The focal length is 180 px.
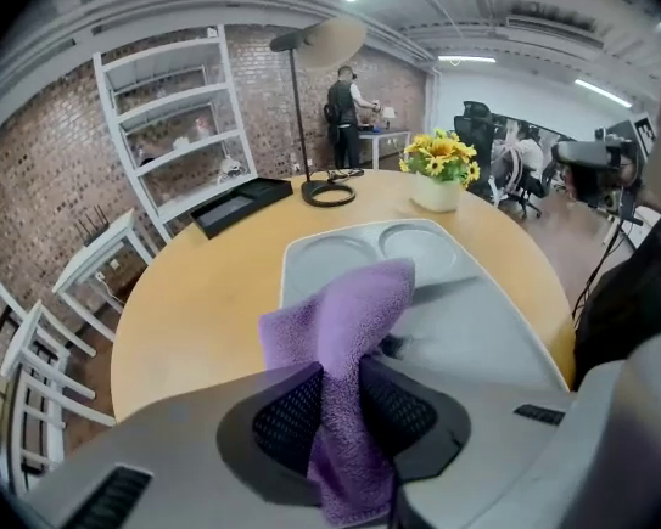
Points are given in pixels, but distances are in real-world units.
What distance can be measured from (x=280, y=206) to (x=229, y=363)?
1.398 feet

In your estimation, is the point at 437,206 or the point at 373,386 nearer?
the point at 373,386

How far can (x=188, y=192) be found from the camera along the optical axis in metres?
1.585

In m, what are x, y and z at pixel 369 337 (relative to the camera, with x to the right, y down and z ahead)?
(0.022, 0.041, 0.098)

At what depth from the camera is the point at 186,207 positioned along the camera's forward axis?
1261 mm

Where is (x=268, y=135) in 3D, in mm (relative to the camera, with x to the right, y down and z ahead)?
(-789, -1593, 1967)

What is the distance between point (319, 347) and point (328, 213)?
38.1cm

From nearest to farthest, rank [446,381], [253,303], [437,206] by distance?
[446,381]
[253,303]
[437,206]

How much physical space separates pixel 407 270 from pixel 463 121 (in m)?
2.000

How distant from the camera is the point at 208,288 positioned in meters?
0.304

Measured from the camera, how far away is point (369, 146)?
3052 mm

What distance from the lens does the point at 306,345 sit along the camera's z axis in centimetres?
10.6

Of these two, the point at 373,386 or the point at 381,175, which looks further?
the point at 381,175

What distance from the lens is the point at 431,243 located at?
190mm

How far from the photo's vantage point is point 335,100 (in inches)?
73.75

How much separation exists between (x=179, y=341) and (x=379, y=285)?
0.307 m

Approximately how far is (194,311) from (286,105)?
2678 mm

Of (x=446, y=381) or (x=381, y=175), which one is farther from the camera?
(x=381, y=175)

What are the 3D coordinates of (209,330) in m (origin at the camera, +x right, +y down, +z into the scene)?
(-0.179, 0.096, 0.240)

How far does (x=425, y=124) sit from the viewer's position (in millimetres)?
4030

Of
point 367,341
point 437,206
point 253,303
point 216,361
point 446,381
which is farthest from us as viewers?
point 437,206

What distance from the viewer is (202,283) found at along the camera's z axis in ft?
1.037

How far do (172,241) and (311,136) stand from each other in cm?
259.1
